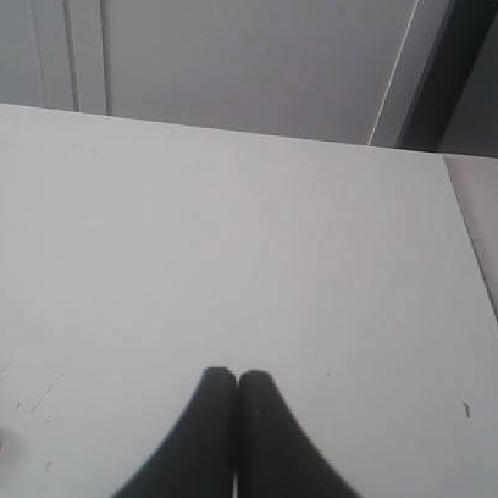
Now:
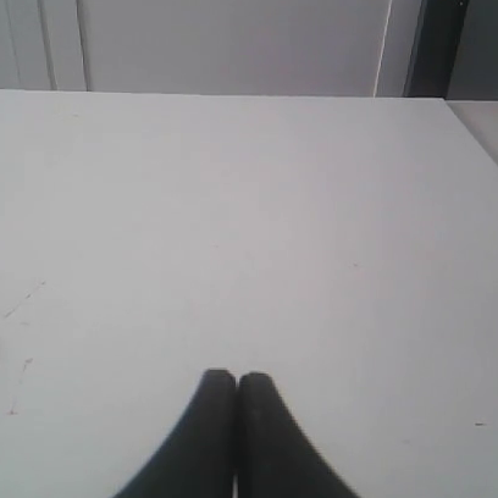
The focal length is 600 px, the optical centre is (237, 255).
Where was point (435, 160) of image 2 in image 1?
[419, 242]
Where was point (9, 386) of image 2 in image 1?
[35, 488]
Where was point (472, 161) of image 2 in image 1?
[453, 247]
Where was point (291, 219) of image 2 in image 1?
[280, 310]
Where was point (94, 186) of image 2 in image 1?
[107, 252]
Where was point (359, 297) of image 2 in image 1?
[327, 410]
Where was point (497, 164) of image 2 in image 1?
[475, 250]
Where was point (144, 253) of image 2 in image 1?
[149, 343]
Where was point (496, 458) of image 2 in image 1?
out of view
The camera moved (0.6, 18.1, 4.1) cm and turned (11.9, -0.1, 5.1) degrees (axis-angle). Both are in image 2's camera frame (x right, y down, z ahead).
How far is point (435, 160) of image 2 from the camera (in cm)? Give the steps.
Match in image 1: (419, 242)
Lens distortion: small
Corrected for the turn = (419, 242) rotated by (-11.9, 0.1, -5.1) degrees = (426, 351)
Shift in y = 351 - 160 = 191 px
Pixels from centre = 351 - 255 = 96 px
Depth = (focal length * move down - pixels from centre * move ahead) / shift = (600 * 18.1 - 96 * 4.1) / 191 = (10860 - 393.6) / 191 = 10466.4 / 191 = 54.8 cm
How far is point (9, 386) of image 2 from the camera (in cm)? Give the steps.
Match in image 1: (35, 488)
Lens distortion: small
Corrected for the turn = (35, 488) rotated by (-11.9, 0.1, -5.1) degrees = (43, 666)
Shift in y = 666 - 386 = 280 px
Pixels from centre = 666 - 255 = 411 px
Depth = (focal length * move down - pixels from centre * move ahead) / shift = (600 * 18.1 - 411 * 4.1) / 280 = (10860 - 1685.1) / 280 = 9174.9 / 280 = 32.8 cm
